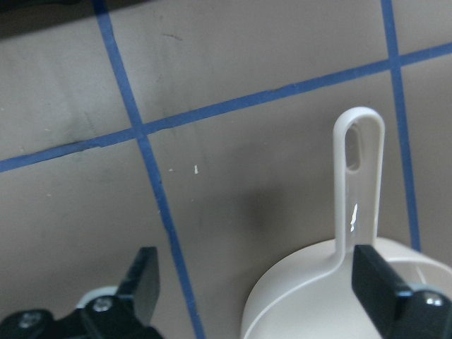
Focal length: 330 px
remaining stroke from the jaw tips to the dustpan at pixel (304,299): 0.158 meters
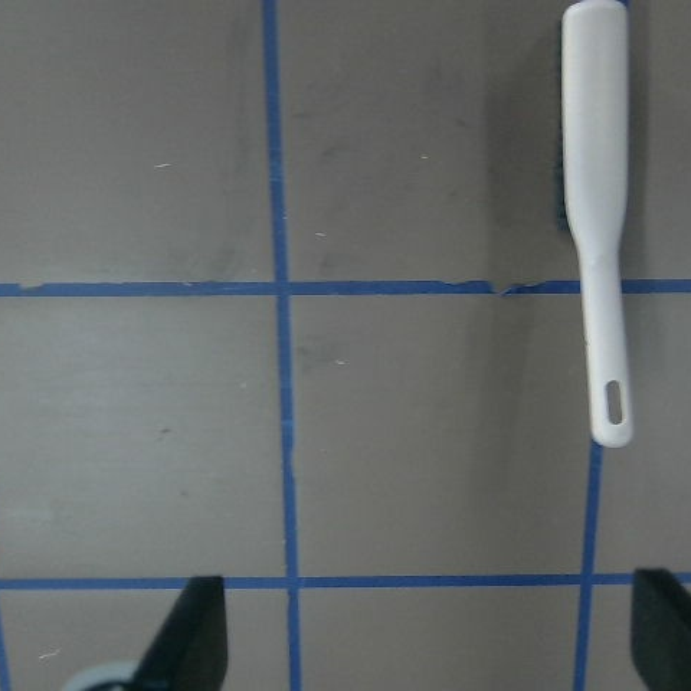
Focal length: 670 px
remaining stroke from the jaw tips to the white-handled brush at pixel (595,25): 0.263 meters
